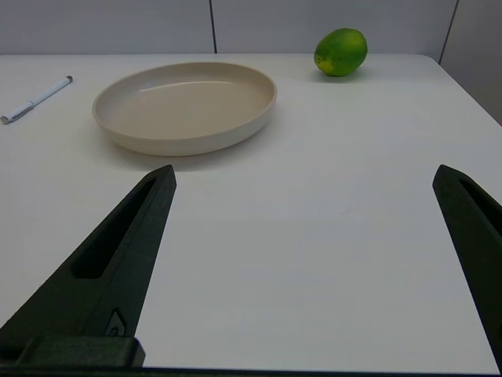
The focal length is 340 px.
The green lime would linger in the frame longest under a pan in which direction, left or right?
right
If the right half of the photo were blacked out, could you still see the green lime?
no
